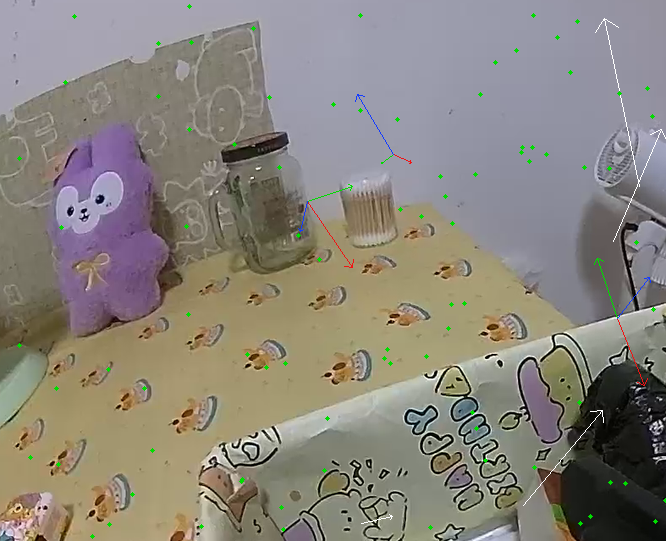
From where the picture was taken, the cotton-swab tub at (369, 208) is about 56 centimetres away.
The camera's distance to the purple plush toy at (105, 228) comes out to 52 centimetres.
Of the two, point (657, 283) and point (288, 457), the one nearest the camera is point (288, 457).
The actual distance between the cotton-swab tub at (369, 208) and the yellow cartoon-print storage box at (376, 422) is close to 41 centimetres.
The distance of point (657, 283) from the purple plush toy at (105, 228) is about 69 centimetres.
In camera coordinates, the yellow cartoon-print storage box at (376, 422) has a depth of 16 centimetres.
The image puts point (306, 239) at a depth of 57 centimetres.
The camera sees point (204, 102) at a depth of 60 centimetres.
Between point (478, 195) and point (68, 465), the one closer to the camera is point (68, 465).
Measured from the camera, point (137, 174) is 55 centimetres away.
